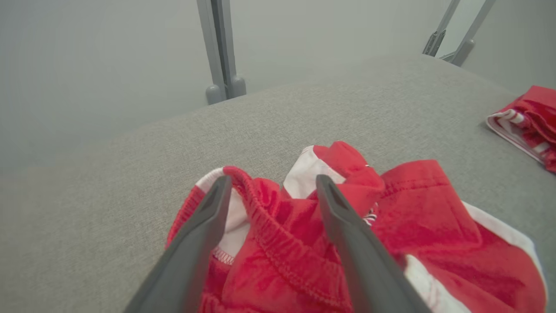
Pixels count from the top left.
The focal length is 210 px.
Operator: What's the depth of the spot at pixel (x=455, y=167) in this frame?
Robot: 22.3 cm
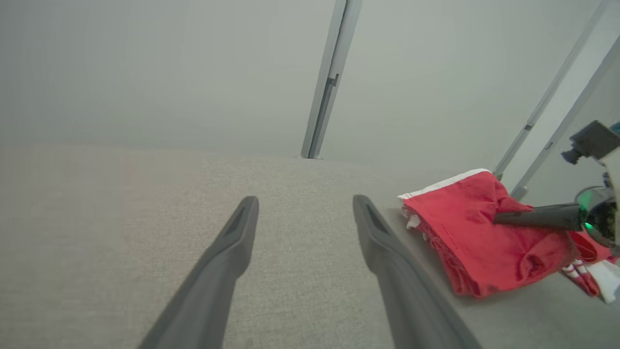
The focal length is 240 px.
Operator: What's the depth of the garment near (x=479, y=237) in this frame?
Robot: 25.7 cm
